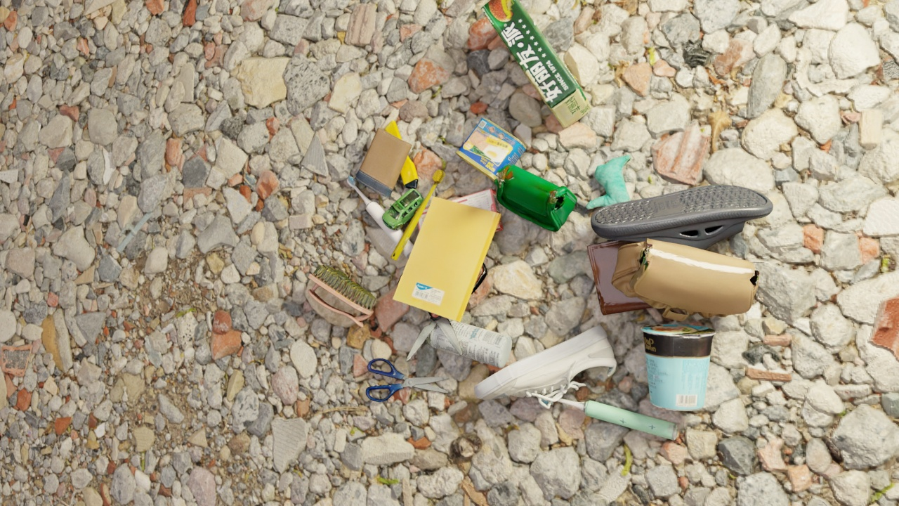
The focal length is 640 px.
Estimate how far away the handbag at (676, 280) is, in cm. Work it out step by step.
Opposite edges: (615, 269), (755, 297)
Real span parallel to the image plane ≈ 21.4 cm
Span in the image = √((755 − 615)² + (297 − 269)²) = 143 px
Distance = focal length × real span ÷ span in the image = 640 × 21.4 ÷ 143 = 95.8 cm
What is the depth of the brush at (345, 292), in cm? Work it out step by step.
Opposite edges: (308, 275), (367, 319)
Real span parallel to the image plane ≈ 14.2 cm
Span in the image = √((367 − 308)² + (319 − 275)²) = 74 px
Distance = focal length × real span ÷ span in the image = 640 × 14.2 ÷ 74 = 122.8 cm
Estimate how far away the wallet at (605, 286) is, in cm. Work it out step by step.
Opposite edges: (610, 241), (626, 311)
Real span parallel to the image plane ≈ 12.0 cm
Span in the image = √((626 − 610)² + (311 − 241)²) = 72 px
Distance = focal length × real span ÷ span in the image = 640 × 12.0 ÷ 72 = 106.7 cm
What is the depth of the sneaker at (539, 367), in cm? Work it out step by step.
Opposite edges: (479, 399), (609, 340)
Real span parallel to the image plane ≈ 23.8 cm
Span in the image = √((609 − 479)² + (399 − 340)²) = 143 px
Distance = focal length × real span ÷ span in the image = 640 × 23.8 ÷ 143 = 106.5 cm
